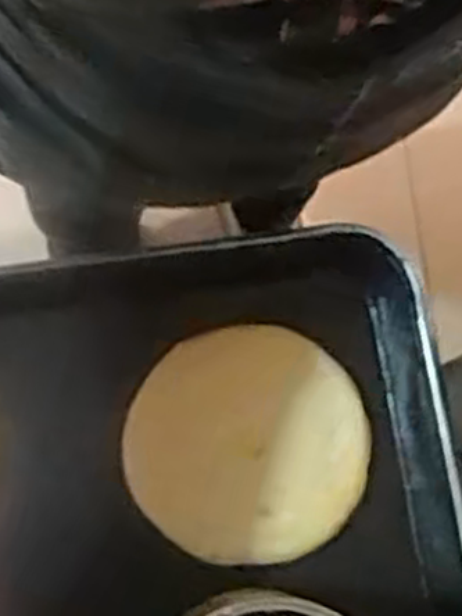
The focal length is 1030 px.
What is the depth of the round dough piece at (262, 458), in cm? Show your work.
Opposite edges: (122, 441), (371, 441)
Physical size ≈ 12.4 cm
Size in the image = 371 - 122 = 249 px
Depth = focal length · physical size / size in the image = 1030 · 12.4 / 249 = 51.3 cm
